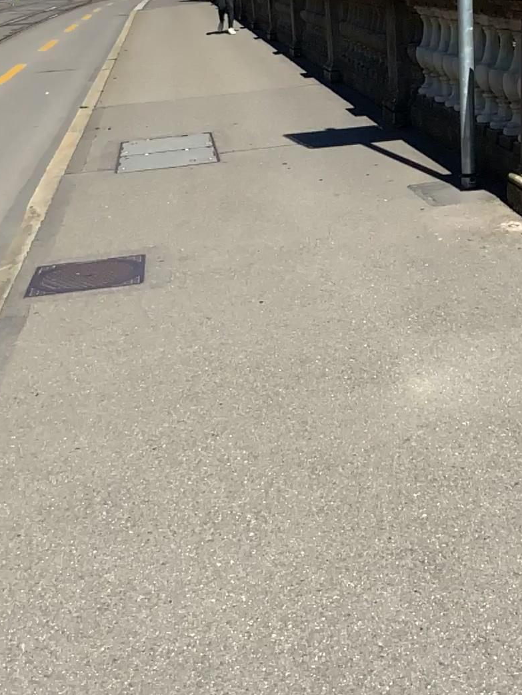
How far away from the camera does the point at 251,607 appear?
2294 millimetres

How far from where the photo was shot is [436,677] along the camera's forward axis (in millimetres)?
2007

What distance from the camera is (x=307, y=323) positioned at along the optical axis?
3971mm

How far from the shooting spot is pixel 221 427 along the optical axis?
3.17 m

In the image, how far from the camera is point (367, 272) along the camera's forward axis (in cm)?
453

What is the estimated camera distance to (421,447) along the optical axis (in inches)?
114

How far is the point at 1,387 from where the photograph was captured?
366 centimetres

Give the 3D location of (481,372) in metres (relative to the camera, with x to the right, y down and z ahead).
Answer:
(0.70, 0.08, 3.34)

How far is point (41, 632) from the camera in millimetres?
2301

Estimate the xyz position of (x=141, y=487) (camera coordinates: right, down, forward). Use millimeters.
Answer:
(-315, 372, 2867)

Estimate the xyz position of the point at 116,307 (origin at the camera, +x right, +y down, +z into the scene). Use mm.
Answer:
(-580, -161, 4336)

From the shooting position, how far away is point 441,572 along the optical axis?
2.33 m
